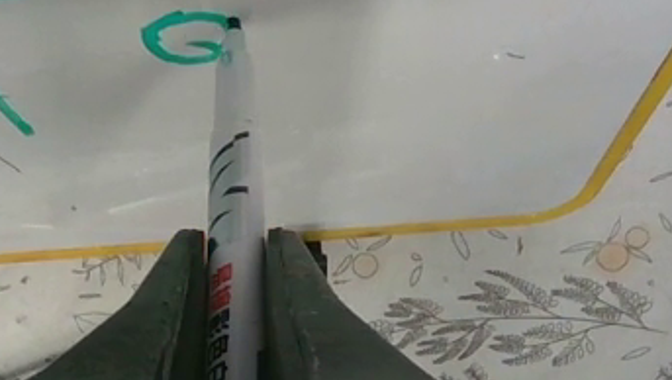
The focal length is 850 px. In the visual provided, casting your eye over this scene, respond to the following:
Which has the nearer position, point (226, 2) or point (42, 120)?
point (226, 2)

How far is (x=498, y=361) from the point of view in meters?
0.322

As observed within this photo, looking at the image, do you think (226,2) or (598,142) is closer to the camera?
(226,2)

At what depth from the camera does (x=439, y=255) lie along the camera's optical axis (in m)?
0.311

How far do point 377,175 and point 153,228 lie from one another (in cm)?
7.3

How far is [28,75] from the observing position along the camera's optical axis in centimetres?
18.9

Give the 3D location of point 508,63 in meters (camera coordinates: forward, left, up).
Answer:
(0.210, -0.041, 0.031)

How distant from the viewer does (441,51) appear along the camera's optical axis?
0.662 ft

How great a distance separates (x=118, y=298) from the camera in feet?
0.989

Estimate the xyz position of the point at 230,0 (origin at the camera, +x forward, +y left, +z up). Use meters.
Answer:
(0.176, 0.023, 0.040)

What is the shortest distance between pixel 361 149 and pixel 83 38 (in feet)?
0.289

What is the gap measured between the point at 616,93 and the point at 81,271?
0.186 meters

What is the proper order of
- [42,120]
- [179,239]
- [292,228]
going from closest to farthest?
[179,239] < [42,120] < [292,228]

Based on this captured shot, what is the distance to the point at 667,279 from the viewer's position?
0.323m

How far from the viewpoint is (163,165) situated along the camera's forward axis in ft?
0.765

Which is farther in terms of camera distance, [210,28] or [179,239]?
[210,28]

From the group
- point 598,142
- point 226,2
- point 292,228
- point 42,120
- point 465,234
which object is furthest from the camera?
point 465,234

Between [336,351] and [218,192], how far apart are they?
0.058m

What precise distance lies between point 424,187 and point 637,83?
7.0 centimetres

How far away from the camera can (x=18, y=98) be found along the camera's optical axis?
19.7 centimetres

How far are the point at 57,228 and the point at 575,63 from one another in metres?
0.158

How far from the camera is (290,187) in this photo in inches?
9.98

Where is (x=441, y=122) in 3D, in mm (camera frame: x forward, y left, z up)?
(230, -27, 18)
